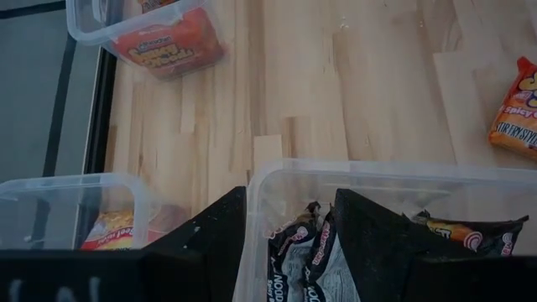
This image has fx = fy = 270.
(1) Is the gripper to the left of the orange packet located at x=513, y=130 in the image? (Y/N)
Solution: Y
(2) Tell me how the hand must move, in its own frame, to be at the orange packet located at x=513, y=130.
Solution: right by 0.286 m, down by 0.030 m, forward by 0.222 m
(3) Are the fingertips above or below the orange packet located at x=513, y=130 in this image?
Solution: below
